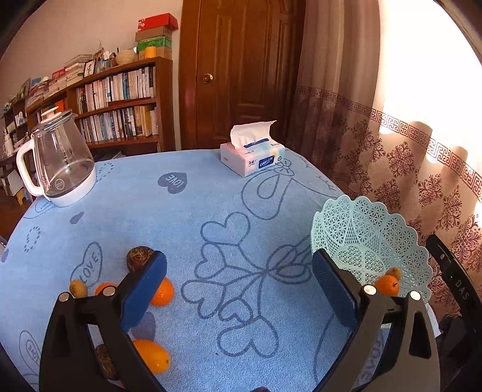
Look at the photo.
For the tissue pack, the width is 13 cm.
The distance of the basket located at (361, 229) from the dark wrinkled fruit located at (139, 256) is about 33 cm.
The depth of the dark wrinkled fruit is 20 cm.
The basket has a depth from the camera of 26 cm.
